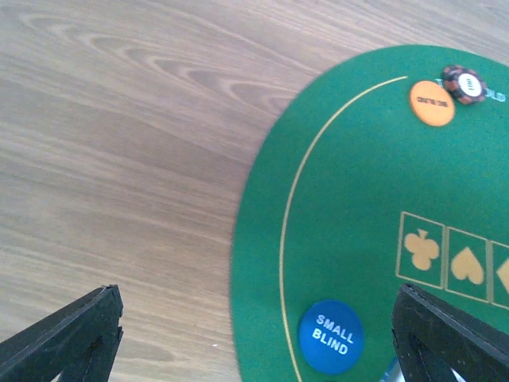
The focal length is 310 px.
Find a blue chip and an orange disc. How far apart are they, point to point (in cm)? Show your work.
Blue chip: pixel (331, 333), depth ≈ 21.6 cm
Orange disc: pixel (432, 103), depth ≈ 30.3 cm
Difference across the image ≈ 22.2 cm
Depth difference = 30.3 - 21.6 = 8.7 cm
Straight-line distance = √(difference across the image² + depth difference²) = √(22.2² + 8.7²) = 23.8 cm
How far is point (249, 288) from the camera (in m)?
0.217
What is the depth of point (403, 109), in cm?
29.6
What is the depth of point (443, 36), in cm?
34.3
